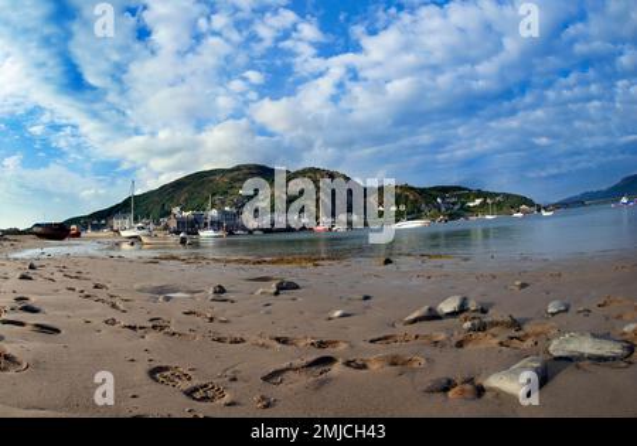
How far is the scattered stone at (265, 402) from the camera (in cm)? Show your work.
Edges: (254, 402), (274, 402)
Physical size: about 23.5 cm
Size in the image = 274 - 254 = 20 px
Focal length: about 460 px
Depth = focal length * physical size / size in the image = 460 * 23.5 / 20 = 540.5 cm
